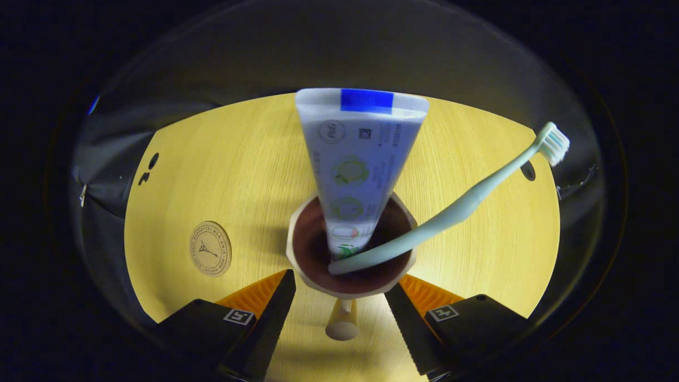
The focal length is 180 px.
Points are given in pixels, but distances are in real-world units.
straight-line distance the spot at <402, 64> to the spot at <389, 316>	37.4 centimeters
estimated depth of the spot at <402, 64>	18.2 centimeters
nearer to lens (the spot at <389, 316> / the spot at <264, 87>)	the spot at <389, 316>
